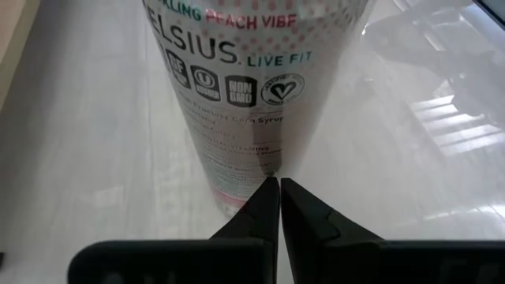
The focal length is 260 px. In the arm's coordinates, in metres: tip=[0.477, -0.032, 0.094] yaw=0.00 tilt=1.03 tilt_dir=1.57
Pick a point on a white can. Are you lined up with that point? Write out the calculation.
White can: pixel (251, 50)
Spot straight below the gripper: (278, 188)
Gap right in the picture ≈ -0.011 m
Gap up in the picture ≈ 0.000 m
Picture right, in the arm's axes = (cos(yaw), sin(yaw)) = (cos(0.00), sin(0.00)) = (1.000, 0.000)
Picture up, in the arm's axes = (-sin(yaw), cos(yaw)) = (0.000, 1.000)
Move = gap right * picture right + gap up * picture up = -0.011 * (1.000, 0.000) + 0.000 * (0.000, 1.000) = (-0.011, 0.000) m
Goal = tip + move = (0.477, -0.032) + (-0.011, 0.000) = (0.466, -0.032) m
Length of the move = sqrt((-0.011)^2 + 0.000^2) = 0.011 m
Lined up (within 0.02 m)? 0.011 < 0.02, so yes
